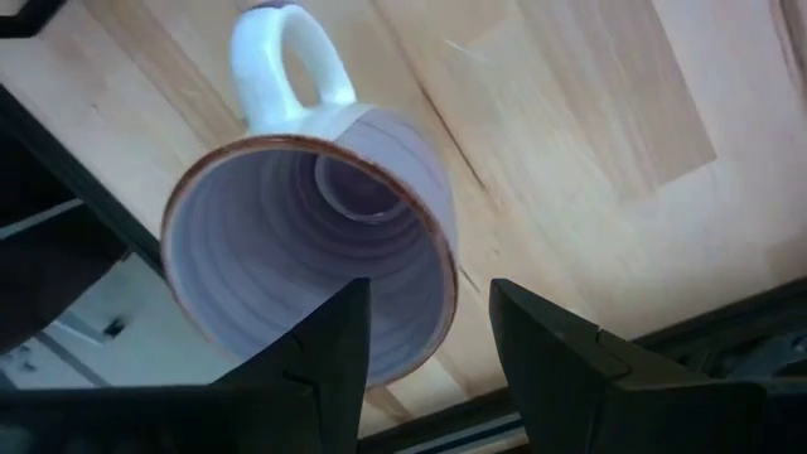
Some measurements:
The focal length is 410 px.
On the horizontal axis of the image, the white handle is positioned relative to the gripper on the left.
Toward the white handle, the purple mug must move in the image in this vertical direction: up.
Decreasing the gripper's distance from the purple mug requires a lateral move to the left.
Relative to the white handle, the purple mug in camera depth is farther.
